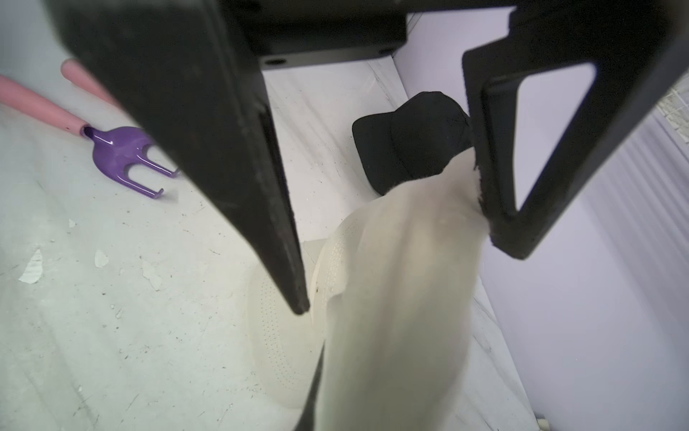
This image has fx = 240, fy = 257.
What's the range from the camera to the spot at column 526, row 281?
~44.7 cm

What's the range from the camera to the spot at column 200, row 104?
~4.0 cm

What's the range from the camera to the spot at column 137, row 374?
~23.0 cm

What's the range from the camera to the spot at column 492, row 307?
~47.6 cm

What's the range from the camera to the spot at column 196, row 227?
~30.1 cm

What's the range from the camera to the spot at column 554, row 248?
~41.0 cm

